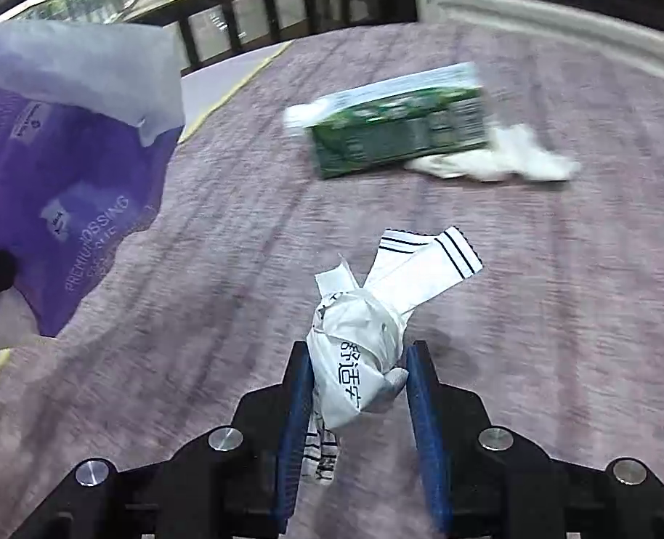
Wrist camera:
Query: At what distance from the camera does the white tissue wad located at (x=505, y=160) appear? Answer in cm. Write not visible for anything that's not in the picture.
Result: 26.1 cm
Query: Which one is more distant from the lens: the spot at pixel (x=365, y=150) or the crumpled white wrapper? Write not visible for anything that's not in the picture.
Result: The spot at pixel (x=365, y=150)
